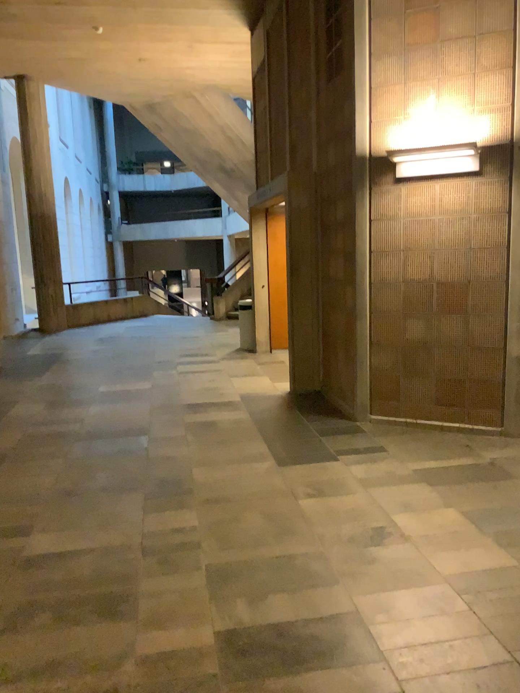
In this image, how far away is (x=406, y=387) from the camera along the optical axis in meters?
4.77

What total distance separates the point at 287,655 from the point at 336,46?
4.46 meters

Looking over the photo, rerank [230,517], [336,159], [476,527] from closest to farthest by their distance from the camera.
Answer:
[476,527], [230,517], [336,159]

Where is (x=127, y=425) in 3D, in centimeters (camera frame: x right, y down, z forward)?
(-112, 74, 491)

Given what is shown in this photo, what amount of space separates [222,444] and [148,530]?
1.38m

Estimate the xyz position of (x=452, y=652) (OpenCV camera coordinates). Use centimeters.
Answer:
(71, 115, 211)

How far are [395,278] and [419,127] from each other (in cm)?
117

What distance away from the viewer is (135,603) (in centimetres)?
245

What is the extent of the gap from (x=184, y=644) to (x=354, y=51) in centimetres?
418

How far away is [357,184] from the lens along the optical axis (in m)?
4.63

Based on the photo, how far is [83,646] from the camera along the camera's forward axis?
2.19 m

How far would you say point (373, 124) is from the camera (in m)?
4.51

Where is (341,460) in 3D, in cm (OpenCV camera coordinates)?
(58, 85, 402)

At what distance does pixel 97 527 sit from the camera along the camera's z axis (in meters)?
3.12

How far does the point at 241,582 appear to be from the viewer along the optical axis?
2.58 metres

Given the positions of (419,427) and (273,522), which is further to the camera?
(419,427)

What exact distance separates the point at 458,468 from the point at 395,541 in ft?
3.65

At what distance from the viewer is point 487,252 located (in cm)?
433

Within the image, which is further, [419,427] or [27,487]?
[419,427]

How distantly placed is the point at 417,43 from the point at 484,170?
3.56ft

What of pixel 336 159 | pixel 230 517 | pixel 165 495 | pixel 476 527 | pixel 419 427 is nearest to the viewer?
pixel 476 527

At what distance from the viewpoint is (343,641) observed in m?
2.18
